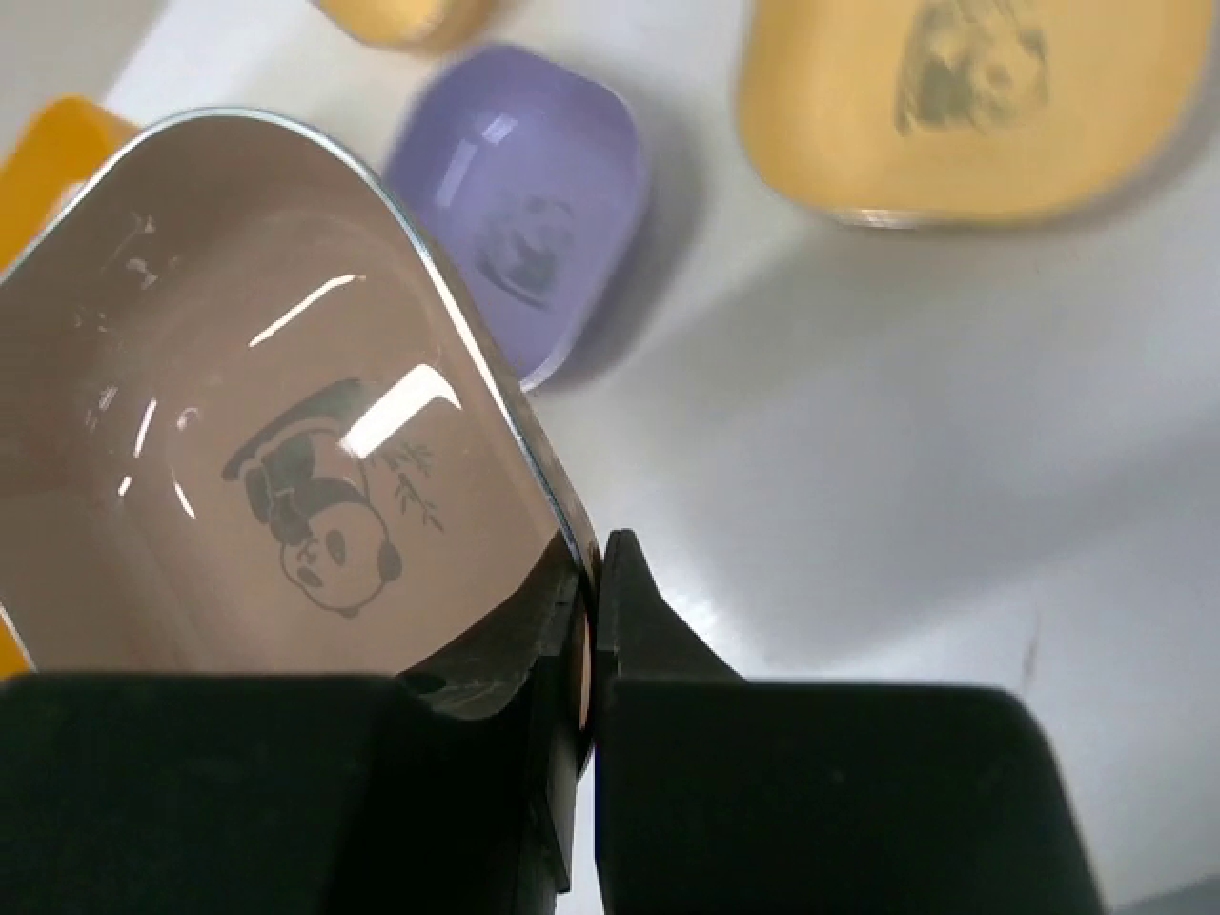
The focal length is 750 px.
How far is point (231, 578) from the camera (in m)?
0.200
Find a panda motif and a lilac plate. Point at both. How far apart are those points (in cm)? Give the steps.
Panda motif: pixel (976, 52), depth ≈ 26.9 cm
Lilac plate: pixel (519, 162), depth ≈ 36.2 cm
Difference across the image ≈ 17.9 cm
Depth difference = 36.2 - 26.9 = 9.3 cm
Straight-line distance = √(difference across the image² + depth difference²) = √(17.9² + 9.3²) = 20.2 cm
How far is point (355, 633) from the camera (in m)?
0.190
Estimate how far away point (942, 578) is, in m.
0.266
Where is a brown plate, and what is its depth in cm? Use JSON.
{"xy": [277, 462], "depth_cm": 19.2}
